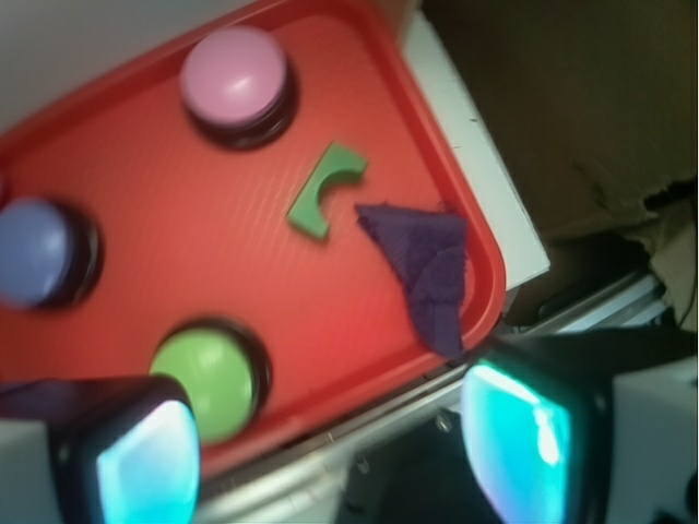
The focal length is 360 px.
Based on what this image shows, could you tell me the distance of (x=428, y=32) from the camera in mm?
280

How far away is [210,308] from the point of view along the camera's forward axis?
10.38 inches

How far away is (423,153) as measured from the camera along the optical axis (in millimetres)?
267

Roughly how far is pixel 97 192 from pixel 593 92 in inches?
14.52

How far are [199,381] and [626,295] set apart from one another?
0.308 meters

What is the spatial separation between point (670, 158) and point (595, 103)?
0.062m

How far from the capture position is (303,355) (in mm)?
262

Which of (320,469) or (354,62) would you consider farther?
(354,62)

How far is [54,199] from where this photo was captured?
0.883ft

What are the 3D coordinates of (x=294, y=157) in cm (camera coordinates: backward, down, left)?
(-27.0, -8.2, 2.8)

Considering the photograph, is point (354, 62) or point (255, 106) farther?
point (354, 62)

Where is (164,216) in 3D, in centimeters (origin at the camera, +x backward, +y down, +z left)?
(-26.8, -3.8, 12.6)

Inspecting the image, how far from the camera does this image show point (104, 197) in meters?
0.269

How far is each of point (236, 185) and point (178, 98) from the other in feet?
0.279

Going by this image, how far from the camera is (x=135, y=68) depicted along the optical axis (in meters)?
0.263

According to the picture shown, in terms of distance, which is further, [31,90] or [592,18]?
[31,90]

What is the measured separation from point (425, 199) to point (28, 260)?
28.5 cm

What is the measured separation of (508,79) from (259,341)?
0.286 metres

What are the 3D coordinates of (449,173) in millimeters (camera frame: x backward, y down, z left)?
(-255, -67, -84)

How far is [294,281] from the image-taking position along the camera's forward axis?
0.868 ft

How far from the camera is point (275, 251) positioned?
26.6cm
